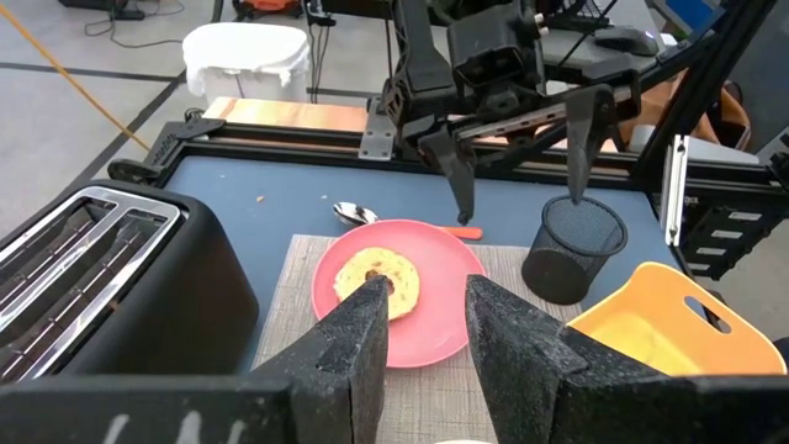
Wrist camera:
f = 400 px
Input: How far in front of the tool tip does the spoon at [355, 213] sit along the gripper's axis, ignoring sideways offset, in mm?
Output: 418 mm
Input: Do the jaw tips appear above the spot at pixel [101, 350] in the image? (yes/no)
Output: yes
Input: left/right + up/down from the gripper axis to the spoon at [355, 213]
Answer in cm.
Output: left by 6.9 cm / down by 11.5 cm
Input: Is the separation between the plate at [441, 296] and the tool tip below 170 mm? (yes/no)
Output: no
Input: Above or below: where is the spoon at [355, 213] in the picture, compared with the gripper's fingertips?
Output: above
